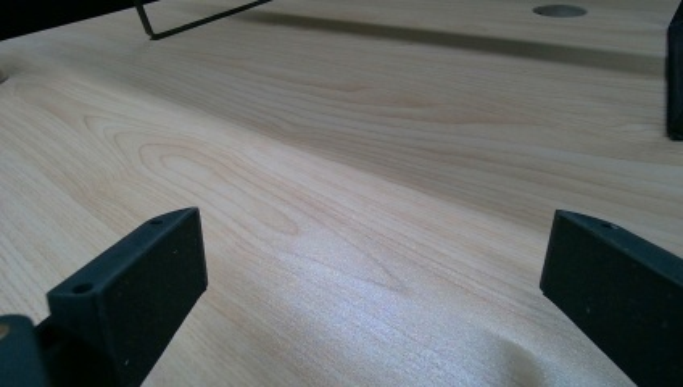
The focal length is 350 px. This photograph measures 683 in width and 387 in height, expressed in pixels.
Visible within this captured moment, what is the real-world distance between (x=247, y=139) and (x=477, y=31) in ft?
1.167

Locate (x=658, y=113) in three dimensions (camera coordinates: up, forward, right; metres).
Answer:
(0.064, 0.278, 0.253)

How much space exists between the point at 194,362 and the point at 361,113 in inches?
9.08

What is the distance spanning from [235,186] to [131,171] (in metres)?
0.091

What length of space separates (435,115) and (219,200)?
7.46 inches

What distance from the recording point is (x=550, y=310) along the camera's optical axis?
0.157 metres

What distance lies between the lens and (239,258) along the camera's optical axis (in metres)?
0.193

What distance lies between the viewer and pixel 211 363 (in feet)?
0.490

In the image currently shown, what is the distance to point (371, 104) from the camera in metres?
0.324

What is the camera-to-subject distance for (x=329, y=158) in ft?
0.856

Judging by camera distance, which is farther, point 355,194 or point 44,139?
point 44,139

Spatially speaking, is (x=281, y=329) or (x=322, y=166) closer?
(x=281, y=329)

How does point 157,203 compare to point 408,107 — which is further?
point 408,107

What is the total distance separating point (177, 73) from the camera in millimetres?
420

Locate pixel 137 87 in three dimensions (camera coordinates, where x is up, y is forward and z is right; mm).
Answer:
(119, 394, -230)

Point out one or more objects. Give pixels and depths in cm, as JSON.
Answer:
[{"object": "bench leg", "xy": [194, 24], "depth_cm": 58.9}]

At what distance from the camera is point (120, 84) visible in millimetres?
406

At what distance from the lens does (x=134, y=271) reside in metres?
0.066
